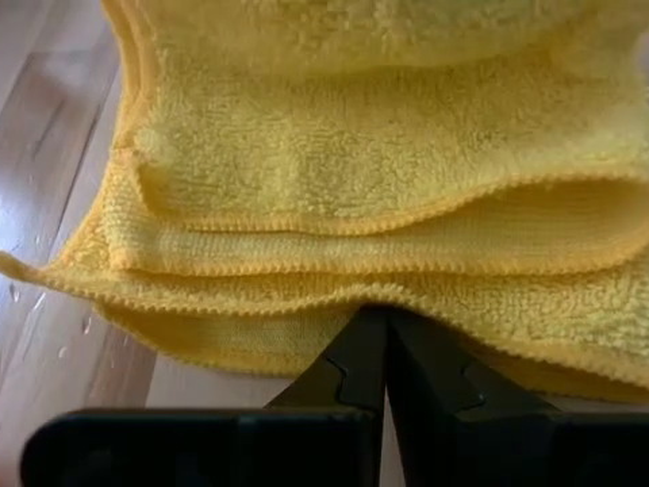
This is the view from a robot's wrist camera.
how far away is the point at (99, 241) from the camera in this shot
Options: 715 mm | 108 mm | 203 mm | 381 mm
108 mm

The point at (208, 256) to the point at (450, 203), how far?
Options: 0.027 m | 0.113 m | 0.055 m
0.055 m

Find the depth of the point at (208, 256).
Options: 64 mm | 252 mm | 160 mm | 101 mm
101 mm

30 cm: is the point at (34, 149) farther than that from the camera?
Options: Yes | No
No

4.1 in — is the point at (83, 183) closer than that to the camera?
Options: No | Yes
No

